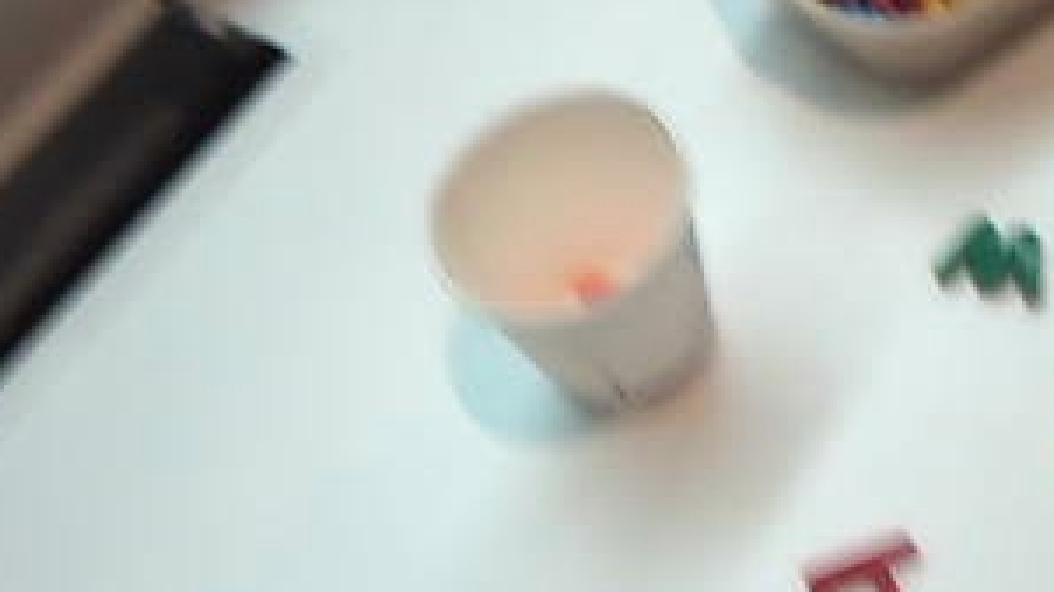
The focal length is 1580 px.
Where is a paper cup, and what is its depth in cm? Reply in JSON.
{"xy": [558, 218], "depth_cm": 45.6}
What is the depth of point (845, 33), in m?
0.48
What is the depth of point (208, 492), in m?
0.49
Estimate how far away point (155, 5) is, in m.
0.61
